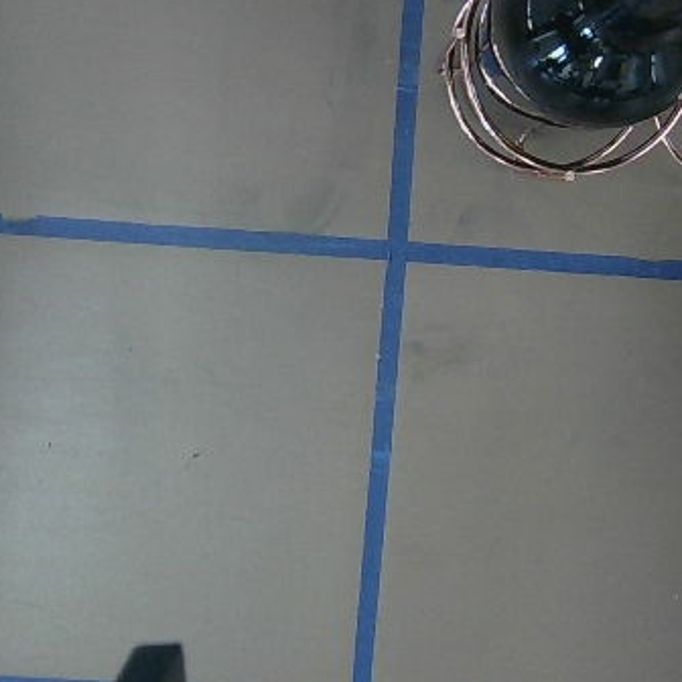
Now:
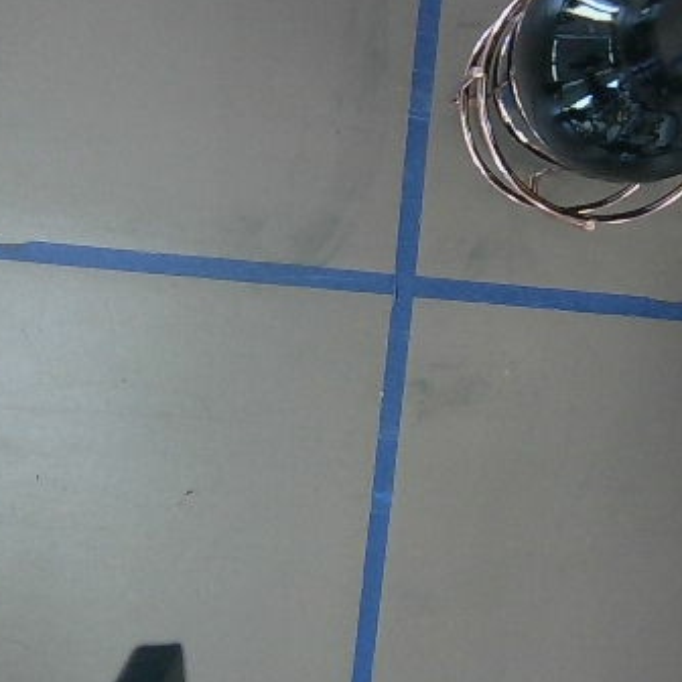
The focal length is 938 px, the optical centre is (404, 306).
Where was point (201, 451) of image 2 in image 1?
[206, 415]
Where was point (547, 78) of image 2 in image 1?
[522, 27]
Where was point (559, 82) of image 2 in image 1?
[533, 32]
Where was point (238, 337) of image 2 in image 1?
[239, 305]
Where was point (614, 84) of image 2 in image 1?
[585, 32]
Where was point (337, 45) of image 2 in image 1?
[328, 22]
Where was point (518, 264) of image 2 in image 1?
[506, 228]
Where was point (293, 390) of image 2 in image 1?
[293, 354]
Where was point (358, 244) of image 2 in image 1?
[352, 212]
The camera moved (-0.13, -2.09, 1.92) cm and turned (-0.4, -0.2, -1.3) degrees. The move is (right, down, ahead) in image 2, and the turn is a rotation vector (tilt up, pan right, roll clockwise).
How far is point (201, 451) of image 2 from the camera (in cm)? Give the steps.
Match in image 1: (206, 415)
Lens distortion: small
Without the rotation = (206, 415) rotated by (0.4, 0.2, 1.3) degrees = (207, 404)
Disparity in y = 404 - 451 = -47 px
Pixels from centre = 404 - 306 = 98 px
Depth = (focal length × move down - pixels from centre × move ahead) / disparity = (938 × (-2.09) - 98 × 1.92) / (-47) = (-1960.42 - 188.16) / (-47) = -2148.58 / (-47) = 45.7 cm
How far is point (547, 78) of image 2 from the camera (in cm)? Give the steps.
Match in image 1: (522, 27)
Lens distortion: small
Without the rotation = (522, 27) rotated by (0.4, 0.2, 1.3) degrees = (532, 23)
Disparity in y = 23 - 78 = -55 px
Pixels from centre = 23 - 306 = -283 px
Depth = (focal length × move down - pixels from centre × move ahead) / disparity = (938 × (-2.09) - (-283) × 1.92) / (-55) = (-1960.42 - (-543.36)) / (-55) = -1417.06 / (-55) = 25.8 cm
